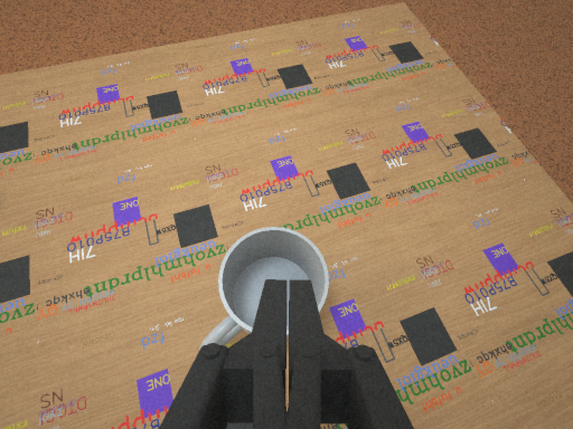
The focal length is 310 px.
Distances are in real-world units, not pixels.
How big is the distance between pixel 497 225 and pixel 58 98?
58.6 cm

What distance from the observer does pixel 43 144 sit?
38.1cm

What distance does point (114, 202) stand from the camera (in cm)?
35.2

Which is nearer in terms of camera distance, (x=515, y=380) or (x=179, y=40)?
(x=515, y=380)

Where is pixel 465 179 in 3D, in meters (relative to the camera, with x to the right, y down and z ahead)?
(0.227, -0.045, 0.389)

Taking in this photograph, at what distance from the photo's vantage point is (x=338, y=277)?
0.326m

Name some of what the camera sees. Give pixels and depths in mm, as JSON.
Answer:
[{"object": "mug", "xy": [259, 265], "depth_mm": 324}]

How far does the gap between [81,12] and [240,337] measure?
190.2 cm

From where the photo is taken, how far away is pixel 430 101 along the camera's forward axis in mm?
445

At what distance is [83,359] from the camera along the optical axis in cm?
28.2

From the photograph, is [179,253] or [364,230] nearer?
[179,253]

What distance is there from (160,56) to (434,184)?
1.417ft

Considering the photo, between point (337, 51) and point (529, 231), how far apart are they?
0.367m

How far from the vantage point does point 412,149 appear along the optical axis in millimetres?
406

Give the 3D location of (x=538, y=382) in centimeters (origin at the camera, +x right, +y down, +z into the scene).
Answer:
(24.1, 16.1, 29.2)

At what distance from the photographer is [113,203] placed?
35.1 cm

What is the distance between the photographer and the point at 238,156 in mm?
387

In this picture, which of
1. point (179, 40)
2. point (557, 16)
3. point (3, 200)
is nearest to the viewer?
point (3, 200)
